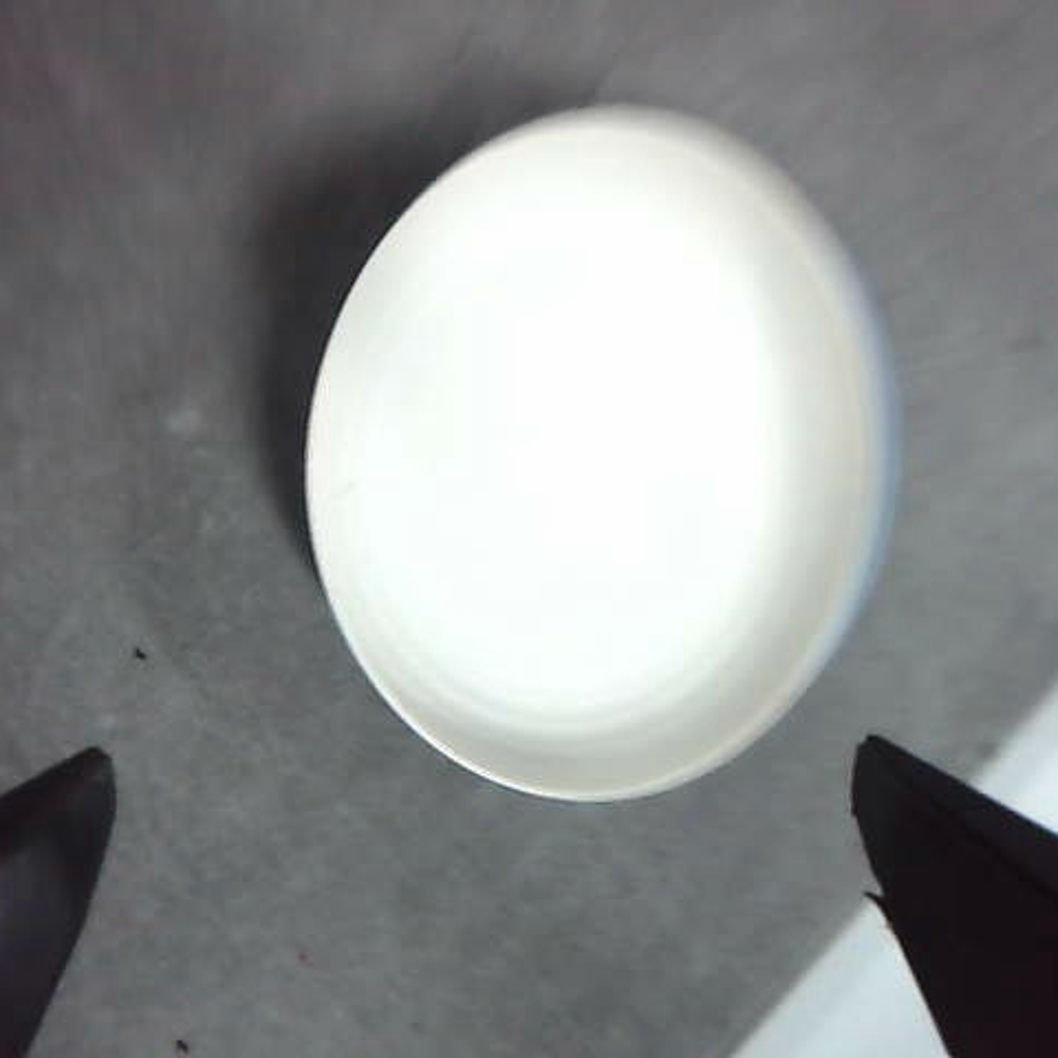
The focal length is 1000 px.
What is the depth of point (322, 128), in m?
0.31
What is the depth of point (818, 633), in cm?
35.1
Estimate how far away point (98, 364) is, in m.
0.29
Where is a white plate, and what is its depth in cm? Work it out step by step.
Pixel: (600, 463)
Edges: (384, 240), (815, 670)
Apparent span = sqrt((815 - 384)^2 + (670 - 240)^2) = 609 px
True span: about 20.4 cm
Distance from the camera = focal length * true span / apparent span = 1000 * 20.4 / 609 = 33.5 cm
